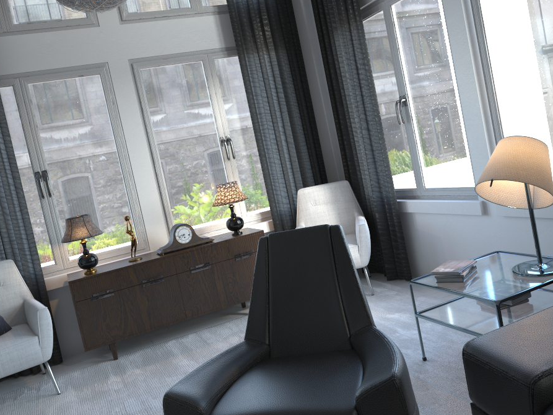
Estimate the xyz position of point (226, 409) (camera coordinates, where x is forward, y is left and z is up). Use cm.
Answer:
(185, 16, -67)

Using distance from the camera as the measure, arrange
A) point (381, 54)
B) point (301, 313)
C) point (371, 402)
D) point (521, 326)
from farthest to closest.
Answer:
point (381, 54) > point (301, 313) > point (521, 326) > point (371, 402)

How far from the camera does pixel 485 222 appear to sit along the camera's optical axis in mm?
3404

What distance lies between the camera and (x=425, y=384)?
249cm

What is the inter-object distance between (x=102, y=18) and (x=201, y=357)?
260 cm

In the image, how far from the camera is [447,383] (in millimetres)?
2457

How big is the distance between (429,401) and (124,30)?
338 cm

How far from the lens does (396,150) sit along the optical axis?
4195 millimetres

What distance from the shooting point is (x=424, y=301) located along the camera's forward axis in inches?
142

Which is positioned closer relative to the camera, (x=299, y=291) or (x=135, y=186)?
(x=299, y=291)

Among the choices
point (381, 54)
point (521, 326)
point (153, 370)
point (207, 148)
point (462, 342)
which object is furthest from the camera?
point (207, 148)

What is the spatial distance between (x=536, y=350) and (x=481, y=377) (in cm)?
18

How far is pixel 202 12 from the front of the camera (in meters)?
4.40

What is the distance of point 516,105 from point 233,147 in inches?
87.0

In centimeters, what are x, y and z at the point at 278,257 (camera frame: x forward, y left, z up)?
(235, -1, -22)

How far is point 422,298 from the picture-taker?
3.70 meters

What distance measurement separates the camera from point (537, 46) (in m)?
2.83

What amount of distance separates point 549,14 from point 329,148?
2362 mm

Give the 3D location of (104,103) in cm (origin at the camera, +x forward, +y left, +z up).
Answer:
(416, 131, 79)

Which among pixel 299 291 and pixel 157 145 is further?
pixel 157 145

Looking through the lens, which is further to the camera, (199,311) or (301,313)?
(199,311)

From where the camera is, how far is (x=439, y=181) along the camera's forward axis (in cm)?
381

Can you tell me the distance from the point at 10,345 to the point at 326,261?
81.9 inches
